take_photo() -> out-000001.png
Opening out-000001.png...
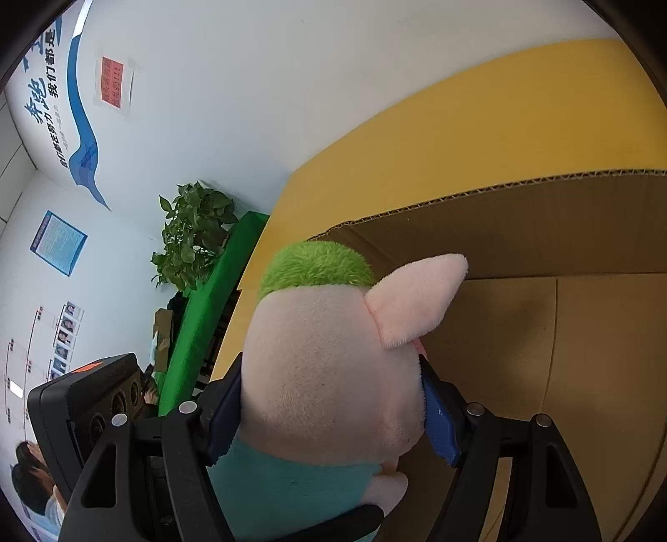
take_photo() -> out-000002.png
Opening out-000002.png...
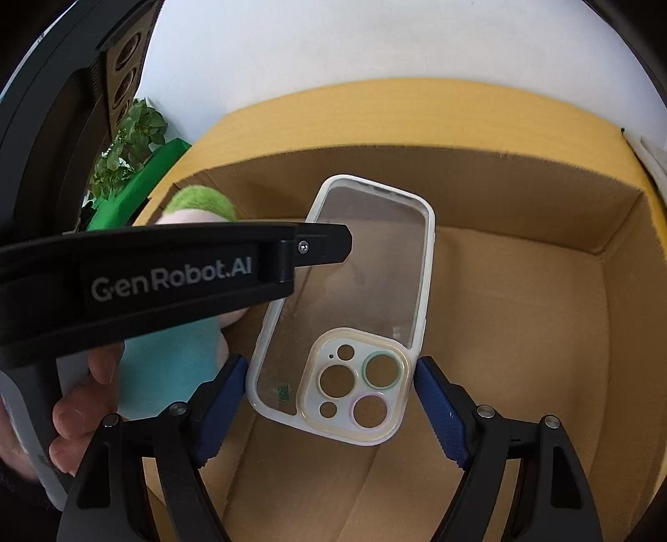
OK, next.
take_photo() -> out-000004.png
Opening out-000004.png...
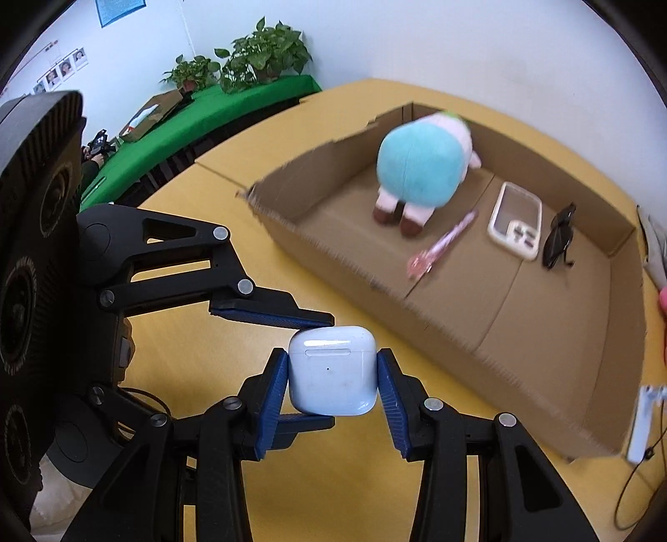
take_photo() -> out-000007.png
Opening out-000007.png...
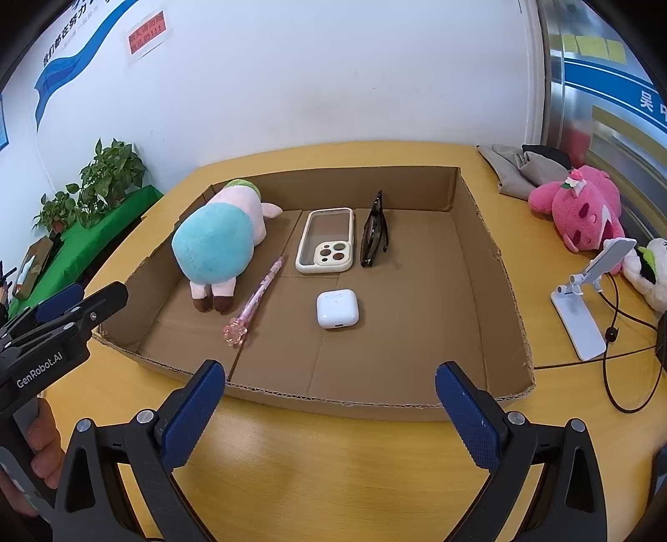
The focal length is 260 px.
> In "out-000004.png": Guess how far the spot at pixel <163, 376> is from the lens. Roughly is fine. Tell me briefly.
About 23 centimeters.
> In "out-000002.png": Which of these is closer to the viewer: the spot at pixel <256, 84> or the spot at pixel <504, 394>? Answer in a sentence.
The spot at pixel <504, 394> is closest.
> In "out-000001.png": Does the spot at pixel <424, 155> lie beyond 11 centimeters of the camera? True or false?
True
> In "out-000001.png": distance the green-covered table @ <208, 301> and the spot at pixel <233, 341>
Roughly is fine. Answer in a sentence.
The distance is about 49 centimeters.
